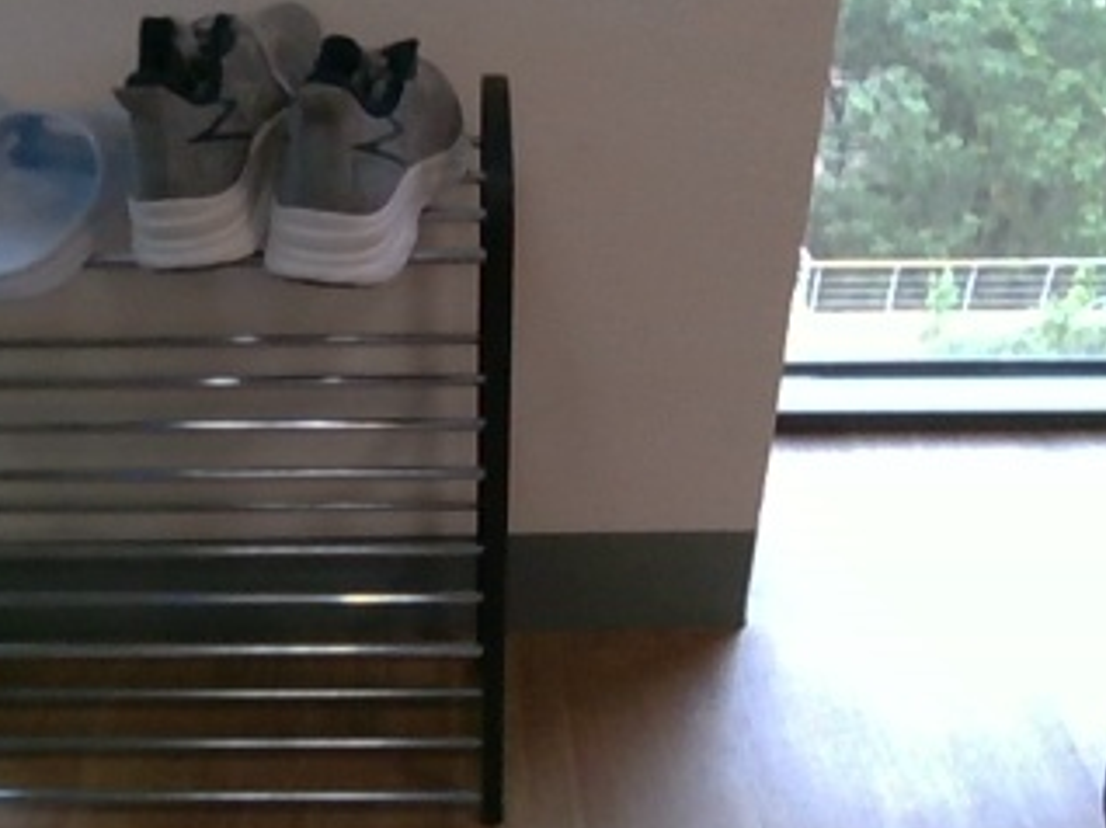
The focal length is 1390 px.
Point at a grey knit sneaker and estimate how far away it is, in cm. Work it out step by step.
Position in the image: (206, 85)
Edge pixels: (212, 15), (238, 257)
Span in the image = sqrt((238 - 212)^2 + (257 - 15)^2) = 243 px
True span: about 14.8 cm
Distance = focal length * true span / span in the image = 1390 * 14.8 / 243 = 84.7 cm
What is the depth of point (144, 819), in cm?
106.9
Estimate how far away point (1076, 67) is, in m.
1.345
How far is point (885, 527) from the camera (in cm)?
137.6
